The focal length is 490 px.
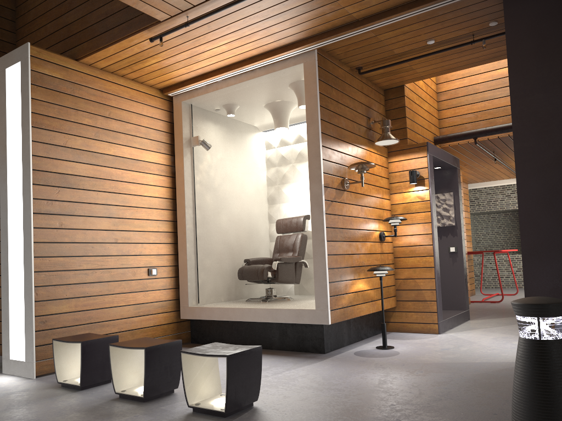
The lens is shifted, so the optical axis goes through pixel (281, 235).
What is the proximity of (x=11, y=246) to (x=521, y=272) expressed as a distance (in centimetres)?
1165

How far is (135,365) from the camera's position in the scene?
3753 millimetres

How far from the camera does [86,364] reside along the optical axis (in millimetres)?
3831

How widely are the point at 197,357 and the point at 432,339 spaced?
3.13 meters

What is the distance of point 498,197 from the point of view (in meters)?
12.7

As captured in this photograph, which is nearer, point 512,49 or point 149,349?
point 149,349

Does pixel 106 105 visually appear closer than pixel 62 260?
No

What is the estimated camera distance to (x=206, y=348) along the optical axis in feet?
10.7

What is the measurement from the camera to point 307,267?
6141mm

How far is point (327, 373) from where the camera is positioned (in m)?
4.05

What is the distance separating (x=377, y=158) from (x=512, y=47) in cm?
218

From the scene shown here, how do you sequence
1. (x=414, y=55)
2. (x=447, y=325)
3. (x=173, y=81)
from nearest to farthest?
(x=414, y=55), (x=173, y=81), (x=447, y=325)

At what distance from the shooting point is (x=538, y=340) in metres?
2.47

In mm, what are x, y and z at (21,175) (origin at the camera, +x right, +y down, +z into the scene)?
(-2424, -552, 4535)

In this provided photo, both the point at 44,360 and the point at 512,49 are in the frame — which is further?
the point at 44,360

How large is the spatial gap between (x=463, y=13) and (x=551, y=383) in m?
3.31

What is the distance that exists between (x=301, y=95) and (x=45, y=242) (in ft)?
9.96

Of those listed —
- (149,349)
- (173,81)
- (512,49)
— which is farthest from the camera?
(173,81)

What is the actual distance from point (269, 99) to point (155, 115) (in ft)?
4.52

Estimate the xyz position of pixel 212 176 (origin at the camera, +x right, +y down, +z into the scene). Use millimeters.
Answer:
(-871, -740, 6196)

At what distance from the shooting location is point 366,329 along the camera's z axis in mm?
5702

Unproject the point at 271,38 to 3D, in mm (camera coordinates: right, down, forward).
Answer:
(-91, -1865, 4605)

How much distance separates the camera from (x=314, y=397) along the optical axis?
3.35m
